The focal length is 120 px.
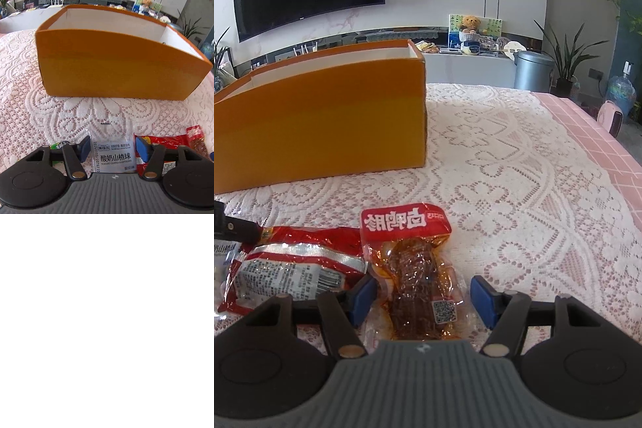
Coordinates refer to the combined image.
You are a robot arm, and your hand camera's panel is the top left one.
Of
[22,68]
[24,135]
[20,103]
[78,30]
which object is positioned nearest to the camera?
[78,30]

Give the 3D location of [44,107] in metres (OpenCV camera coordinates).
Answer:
(-0.099, 0.001, 0.177)

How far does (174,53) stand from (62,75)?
0.155 metres

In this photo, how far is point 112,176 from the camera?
6.0 cm

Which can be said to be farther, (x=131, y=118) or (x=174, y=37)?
(x=174, y=37)

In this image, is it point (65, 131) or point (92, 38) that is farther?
point (65, 131)

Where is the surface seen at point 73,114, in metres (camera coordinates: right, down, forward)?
(-0.050, 0.011, 0.176)

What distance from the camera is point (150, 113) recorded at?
0.665 ft

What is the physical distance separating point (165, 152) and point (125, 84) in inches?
4.91

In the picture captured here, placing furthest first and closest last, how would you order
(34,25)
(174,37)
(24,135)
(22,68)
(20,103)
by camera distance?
(34,25)
(174,37)
(22,68)
(20,103)
(24,135)

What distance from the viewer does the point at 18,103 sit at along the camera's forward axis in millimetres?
173

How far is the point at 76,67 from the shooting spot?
149mm

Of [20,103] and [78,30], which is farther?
[20,103]

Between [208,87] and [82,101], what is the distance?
42.8 cm

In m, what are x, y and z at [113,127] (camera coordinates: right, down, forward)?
(0.009, 0.030, 0.176)

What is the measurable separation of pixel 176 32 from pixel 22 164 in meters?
0.383

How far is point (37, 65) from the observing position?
0.759 ft

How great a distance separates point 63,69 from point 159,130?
17.3 centimetres

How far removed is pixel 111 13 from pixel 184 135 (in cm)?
32.3

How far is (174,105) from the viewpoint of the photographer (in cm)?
22.8

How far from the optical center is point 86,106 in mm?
188

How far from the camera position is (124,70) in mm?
161

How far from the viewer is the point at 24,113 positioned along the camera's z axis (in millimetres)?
165
